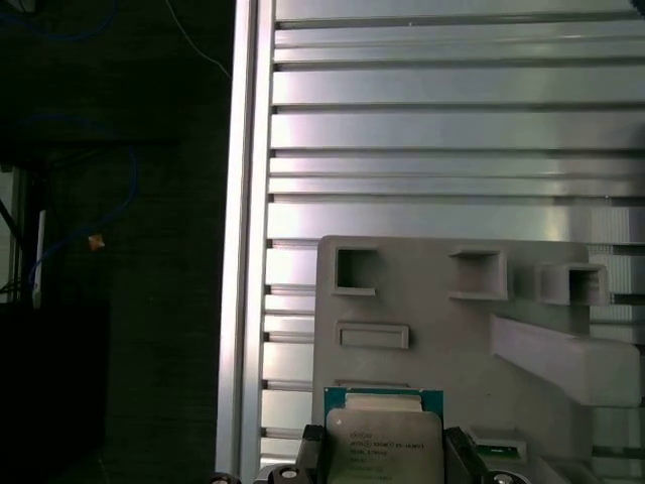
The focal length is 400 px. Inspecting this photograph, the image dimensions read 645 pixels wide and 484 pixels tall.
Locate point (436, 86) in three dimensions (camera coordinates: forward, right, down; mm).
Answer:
(337, 97, -136)

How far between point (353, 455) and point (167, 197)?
1.139 meters

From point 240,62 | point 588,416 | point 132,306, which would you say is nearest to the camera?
point 588,416

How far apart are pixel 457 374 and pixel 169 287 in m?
0.978

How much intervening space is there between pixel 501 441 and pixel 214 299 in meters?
0.935

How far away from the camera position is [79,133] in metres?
1.190

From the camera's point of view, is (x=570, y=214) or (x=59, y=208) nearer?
(x=570, y=214)

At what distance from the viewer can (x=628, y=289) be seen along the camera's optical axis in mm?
315

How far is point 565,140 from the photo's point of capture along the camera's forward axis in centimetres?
32.5

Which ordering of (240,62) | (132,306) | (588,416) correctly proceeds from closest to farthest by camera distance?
(588,416) → (240,62) → (132,306)

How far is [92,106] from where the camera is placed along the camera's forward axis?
1.194 meters

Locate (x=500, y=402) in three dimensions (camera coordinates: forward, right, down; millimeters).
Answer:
(311, 140, 123)

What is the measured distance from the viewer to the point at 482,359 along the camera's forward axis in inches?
12.37

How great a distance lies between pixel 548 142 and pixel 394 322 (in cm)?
19.5

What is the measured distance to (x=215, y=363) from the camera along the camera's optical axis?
1.100m

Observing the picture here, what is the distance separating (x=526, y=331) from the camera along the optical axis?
0.838 ft

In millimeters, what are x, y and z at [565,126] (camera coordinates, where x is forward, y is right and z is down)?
(326, 201, -99)

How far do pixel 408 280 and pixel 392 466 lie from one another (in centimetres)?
20.7

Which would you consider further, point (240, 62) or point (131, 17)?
point (131, 17)

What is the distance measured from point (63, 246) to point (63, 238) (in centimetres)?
2.4

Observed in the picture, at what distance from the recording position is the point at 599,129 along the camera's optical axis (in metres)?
0.324

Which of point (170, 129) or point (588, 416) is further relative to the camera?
point (170, 129)

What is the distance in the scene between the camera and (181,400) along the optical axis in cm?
110.1
